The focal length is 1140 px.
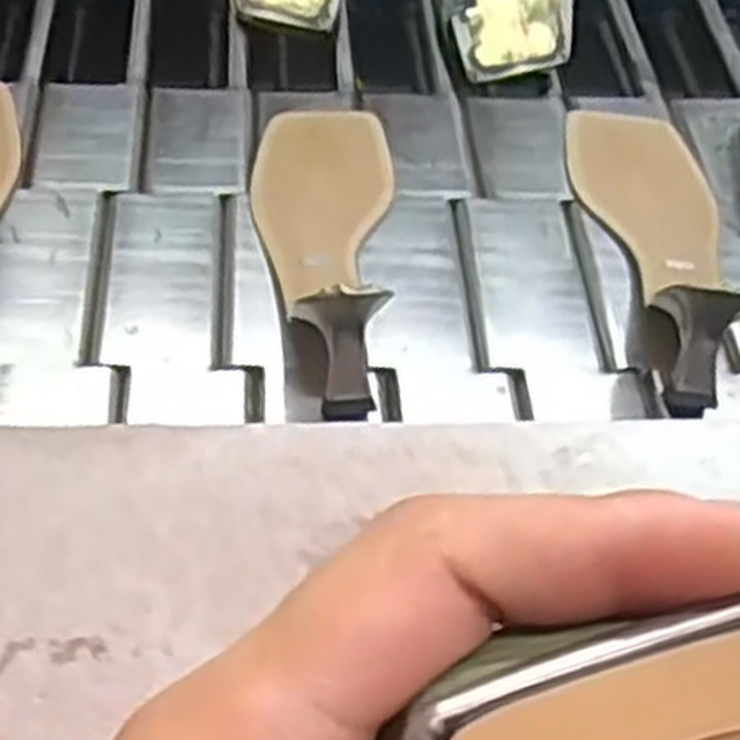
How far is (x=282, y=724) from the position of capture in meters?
0.136

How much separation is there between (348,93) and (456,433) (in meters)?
0.306

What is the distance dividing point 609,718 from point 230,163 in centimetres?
53.9

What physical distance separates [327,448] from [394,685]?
31.3cm

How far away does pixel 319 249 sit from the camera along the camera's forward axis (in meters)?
0.595

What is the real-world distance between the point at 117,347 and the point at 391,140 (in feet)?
0.716

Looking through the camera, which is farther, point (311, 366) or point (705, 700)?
point (311, 366)

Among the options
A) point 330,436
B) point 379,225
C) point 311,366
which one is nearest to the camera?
point 330,436

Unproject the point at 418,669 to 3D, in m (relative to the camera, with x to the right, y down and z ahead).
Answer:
(0.006, 0.038, 0.142)

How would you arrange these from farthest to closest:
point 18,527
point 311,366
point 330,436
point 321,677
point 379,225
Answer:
point 379,225 → point 311,366 → point 330,436 → point 18,527 → point 321,677

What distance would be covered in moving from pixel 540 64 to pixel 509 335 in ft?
0.728

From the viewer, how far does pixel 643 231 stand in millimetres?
637

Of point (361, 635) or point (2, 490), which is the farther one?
point (2, 490)

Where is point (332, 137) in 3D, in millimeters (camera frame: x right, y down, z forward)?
(-22, -133, 656)

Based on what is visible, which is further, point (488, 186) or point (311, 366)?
point (488, 186)

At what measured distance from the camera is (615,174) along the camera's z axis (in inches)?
26.29

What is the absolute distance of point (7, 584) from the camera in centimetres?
39.6

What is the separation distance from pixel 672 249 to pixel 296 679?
52.4 centimetres

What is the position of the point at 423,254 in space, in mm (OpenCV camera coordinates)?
(28, -61, 612)

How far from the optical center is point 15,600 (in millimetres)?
393

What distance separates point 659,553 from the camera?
14.7 cm

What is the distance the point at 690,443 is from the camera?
48.4cm

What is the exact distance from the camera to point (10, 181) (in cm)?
61.0
